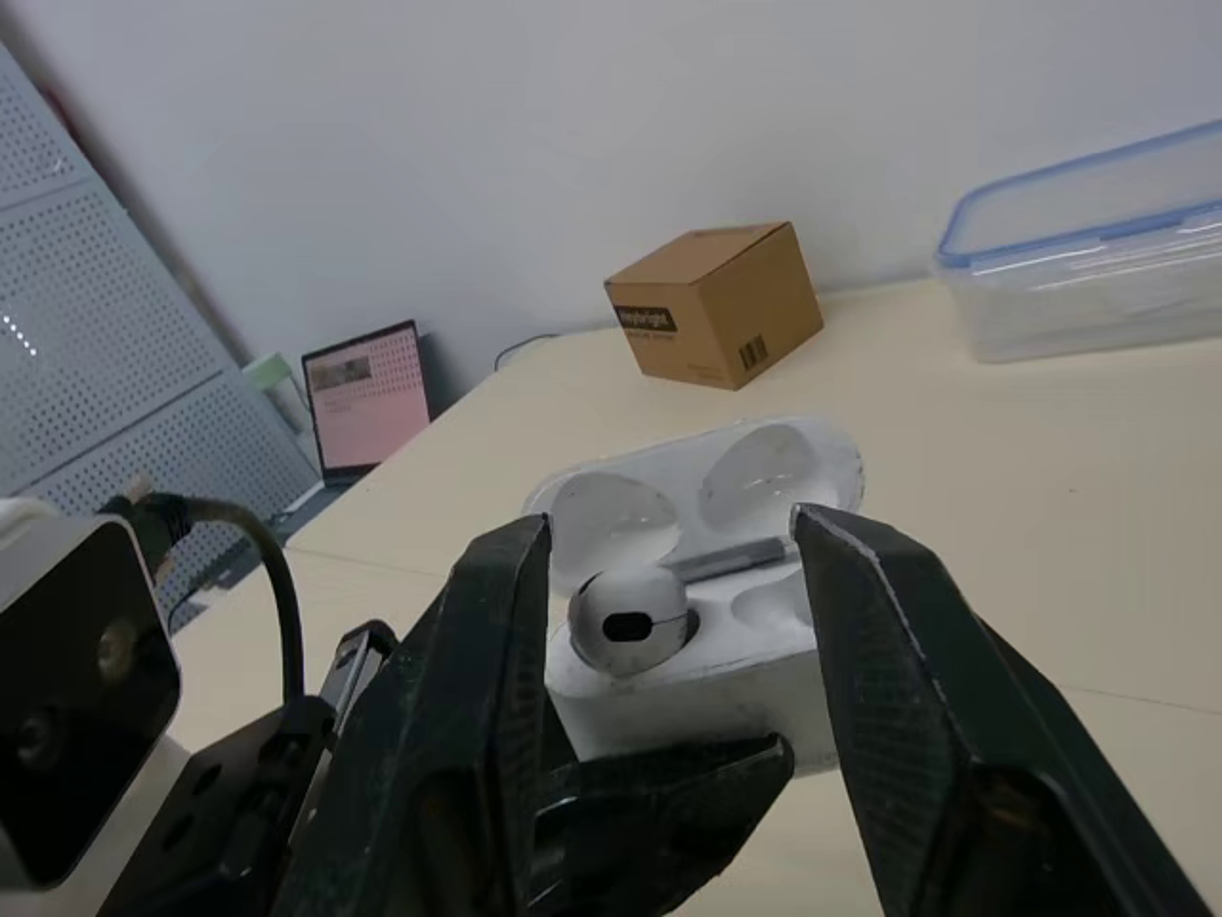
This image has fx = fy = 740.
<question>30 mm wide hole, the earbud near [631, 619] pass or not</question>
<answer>yes</answer>
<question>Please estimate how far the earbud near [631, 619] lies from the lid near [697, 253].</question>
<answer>528 mm</answer>
